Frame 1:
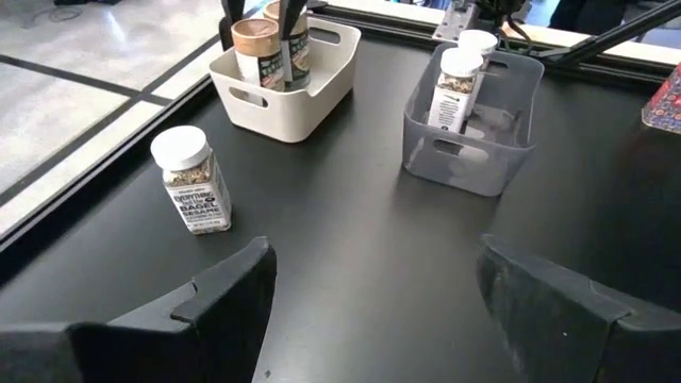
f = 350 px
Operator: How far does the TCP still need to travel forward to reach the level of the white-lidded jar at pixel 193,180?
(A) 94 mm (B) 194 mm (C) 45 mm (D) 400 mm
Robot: (B) 194 mm
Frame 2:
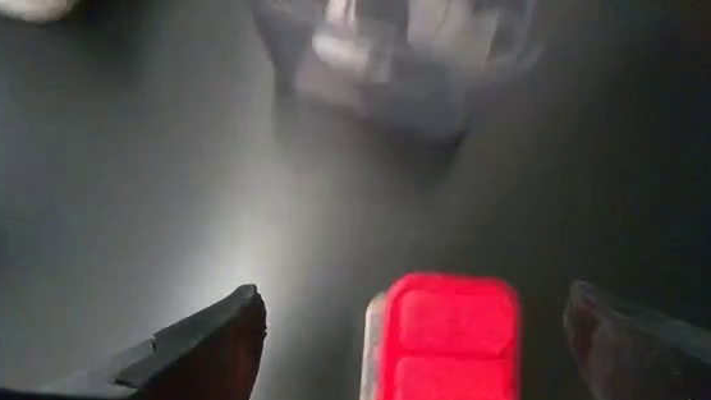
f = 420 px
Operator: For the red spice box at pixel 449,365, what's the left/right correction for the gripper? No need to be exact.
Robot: Right: 16 mm
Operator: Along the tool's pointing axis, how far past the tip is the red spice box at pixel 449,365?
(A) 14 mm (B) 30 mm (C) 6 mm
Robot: (B) 30 mm
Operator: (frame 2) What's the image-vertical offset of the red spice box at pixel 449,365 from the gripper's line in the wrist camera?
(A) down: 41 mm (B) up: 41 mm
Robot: (A) down: 41 mm
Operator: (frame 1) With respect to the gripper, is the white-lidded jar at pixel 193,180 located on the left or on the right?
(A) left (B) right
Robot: (A) left
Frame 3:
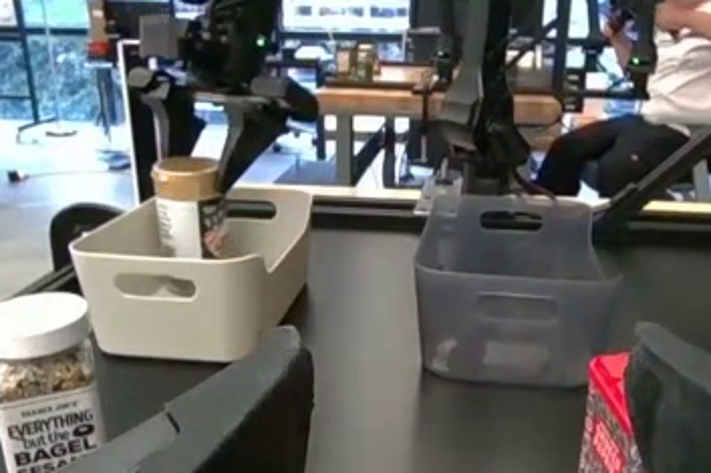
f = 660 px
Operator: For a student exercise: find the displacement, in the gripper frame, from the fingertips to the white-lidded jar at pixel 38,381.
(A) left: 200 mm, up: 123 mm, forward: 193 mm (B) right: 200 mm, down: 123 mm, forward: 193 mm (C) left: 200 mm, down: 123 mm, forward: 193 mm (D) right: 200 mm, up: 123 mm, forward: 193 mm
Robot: (C) left: 200 mm, down: 123 mm, forward: 193 mm
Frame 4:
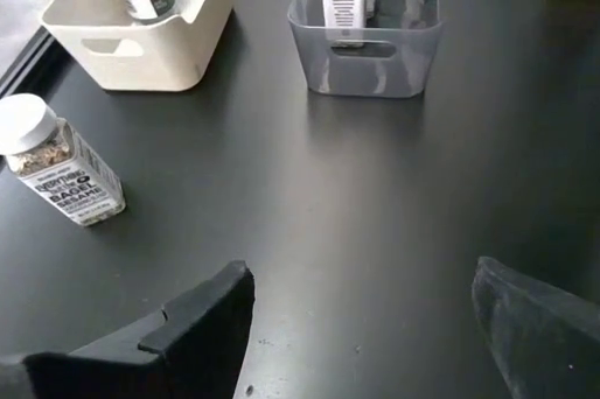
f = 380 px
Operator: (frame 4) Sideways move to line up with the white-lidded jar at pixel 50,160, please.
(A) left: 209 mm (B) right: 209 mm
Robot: (A) left: 209 mm
